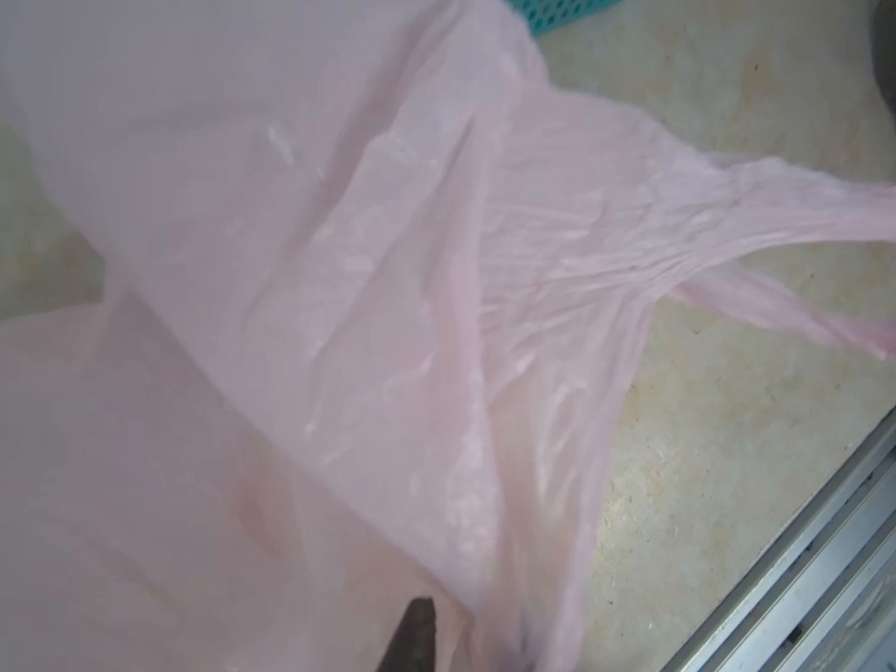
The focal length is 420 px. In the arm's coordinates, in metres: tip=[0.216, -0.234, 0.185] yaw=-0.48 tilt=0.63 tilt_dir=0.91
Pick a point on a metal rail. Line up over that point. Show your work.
Metal rail: at (817, 593)
Going straight down, the gripper lands at: (422, 500)
Gap right in the image ~ 0.275 m
Gap up in the image ~ -0.064 m
Image right, in the arm's axes = (cos(yaw), sin(yaw)) = (cos(-0.48), sin(-0.48)) = (0.887, -0.462)
Image up, in the arm's axes = (-sin(yaw), cos(yaw)) = (0.462, 0.887)
Move = gap right * image right + gap up * image up = 0.275 * (0.887, -0.462) + (-0.064) * (0.462, 0.887) = (0.214, -0.184) m
New position = tip + move = (0.216, -0.234) + (0.214, -0.184) = (0.430, -0.418) m
Distance to move = sqrt(0.214**2 + (-0.184)**2) = 0.282 m
Lined up to begin with (within 0.02 m)? 0.282 >= 0.02, so no
